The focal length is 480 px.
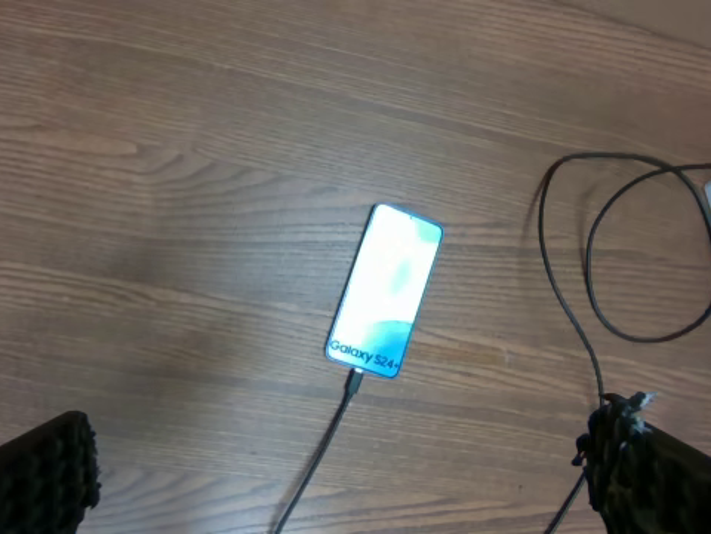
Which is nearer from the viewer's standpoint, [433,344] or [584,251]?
[433,344]

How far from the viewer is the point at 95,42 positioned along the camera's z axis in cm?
41.7

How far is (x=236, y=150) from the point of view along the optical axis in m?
0.444

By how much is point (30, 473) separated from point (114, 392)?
38.3 cm

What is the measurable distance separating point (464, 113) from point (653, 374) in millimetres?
357

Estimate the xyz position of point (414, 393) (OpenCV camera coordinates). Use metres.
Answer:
(0.057, 0.125, 0.479)

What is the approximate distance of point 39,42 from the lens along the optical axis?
0.404m

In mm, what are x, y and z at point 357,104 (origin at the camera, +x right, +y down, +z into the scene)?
(1, -160, 477)

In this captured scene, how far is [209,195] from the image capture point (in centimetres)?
43.6

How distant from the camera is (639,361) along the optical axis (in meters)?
0.547

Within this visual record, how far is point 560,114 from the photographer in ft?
1.757

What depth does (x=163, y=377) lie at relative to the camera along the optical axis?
419 mm

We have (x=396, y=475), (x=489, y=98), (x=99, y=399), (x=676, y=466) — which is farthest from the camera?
(x=489, y=98)

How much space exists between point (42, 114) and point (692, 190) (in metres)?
0.686

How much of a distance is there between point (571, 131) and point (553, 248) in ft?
0.430

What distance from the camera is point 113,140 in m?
0.417

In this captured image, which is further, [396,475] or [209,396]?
[396,475]
